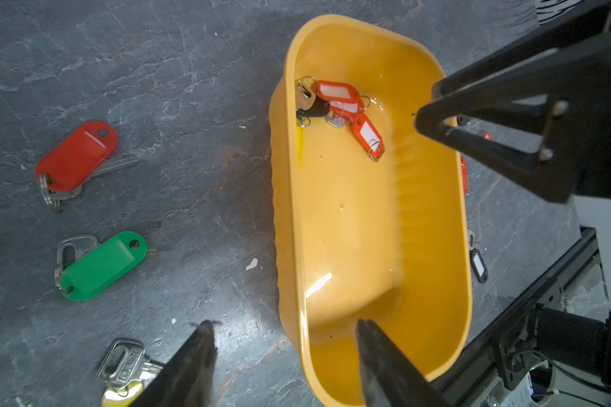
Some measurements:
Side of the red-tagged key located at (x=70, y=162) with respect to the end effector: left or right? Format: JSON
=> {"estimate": "left"}
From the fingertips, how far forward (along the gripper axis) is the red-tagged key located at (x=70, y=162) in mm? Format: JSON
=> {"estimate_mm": 77}
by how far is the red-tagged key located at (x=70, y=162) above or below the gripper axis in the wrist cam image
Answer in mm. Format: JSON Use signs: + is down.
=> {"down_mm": -38}
